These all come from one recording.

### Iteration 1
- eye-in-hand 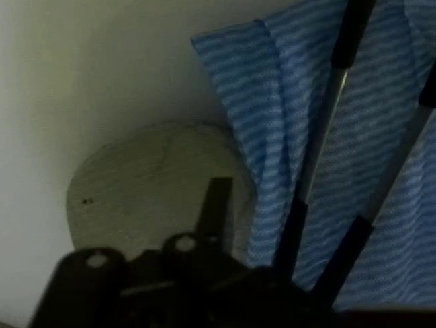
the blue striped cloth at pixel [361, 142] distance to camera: 10.3 in

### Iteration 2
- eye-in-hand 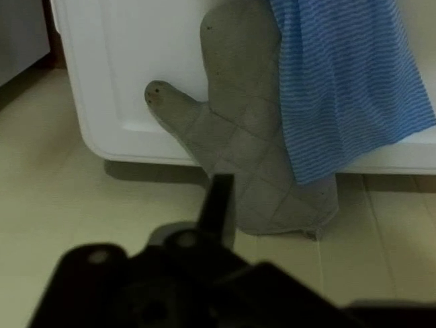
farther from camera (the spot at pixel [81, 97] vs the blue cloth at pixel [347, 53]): the spot at pixel [81, 97]
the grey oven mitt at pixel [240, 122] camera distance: 23.2 in
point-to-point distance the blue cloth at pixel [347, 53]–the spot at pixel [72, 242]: 16.9 in
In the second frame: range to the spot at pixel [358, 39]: 21.3 in
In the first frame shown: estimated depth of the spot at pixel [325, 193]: 10.5 in
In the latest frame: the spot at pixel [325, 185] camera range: 24.4 in
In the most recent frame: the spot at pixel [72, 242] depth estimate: 26.8 in
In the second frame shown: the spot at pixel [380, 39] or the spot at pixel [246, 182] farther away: the spot at pixel [246, 182]
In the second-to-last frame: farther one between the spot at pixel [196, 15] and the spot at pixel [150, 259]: the spot at pixel [196, 15]
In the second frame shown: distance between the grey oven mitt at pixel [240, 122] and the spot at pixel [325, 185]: 5.4 in
